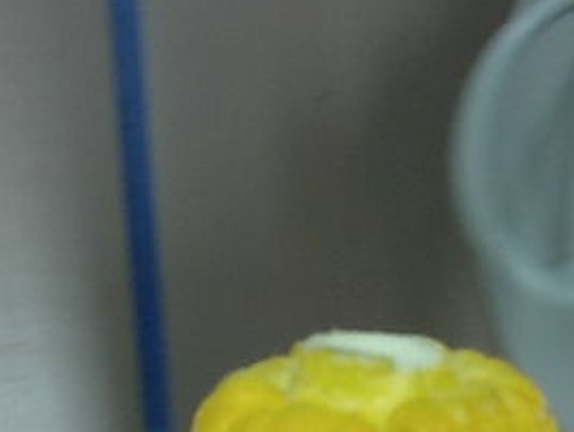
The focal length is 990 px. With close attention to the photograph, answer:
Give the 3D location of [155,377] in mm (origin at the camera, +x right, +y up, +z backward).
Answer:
(-44, -54, -331)

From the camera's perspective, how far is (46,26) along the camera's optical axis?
314 millimetres

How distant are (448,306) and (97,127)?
0.130 meters

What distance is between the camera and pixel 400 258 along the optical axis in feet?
1.091

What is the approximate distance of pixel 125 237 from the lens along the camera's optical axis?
32.4cm

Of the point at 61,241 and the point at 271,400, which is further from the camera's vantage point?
the point at 61,241

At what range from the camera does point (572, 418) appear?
0.864 ft

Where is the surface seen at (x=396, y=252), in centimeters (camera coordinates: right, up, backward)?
(3.7, -1.2, -33.2)

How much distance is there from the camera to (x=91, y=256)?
1.063 ft

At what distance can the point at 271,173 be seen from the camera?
0.325 m

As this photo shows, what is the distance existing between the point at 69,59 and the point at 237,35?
2.08 inches

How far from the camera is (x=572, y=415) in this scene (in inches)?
10.31

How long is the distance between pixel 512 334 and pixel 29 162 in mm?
159

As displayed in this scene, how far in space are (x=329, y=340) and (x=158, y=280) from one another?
7.52 inches

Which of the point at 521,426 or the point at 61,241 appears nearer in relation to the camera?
the point at 521,426

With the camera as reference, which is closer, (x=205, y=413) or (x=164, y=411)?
(x=205, y=413)

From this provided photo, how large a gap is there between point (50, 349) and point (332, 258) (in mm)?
98

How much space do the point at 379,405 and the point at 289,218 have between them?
201 millimetres

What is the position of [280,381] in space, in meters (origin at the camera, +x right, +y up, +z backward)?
(-0.001, -0.023, -0.134)

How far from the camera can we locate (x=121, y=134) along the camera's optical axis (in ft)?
1.048

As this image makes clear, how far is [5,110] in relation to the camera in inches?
12.45
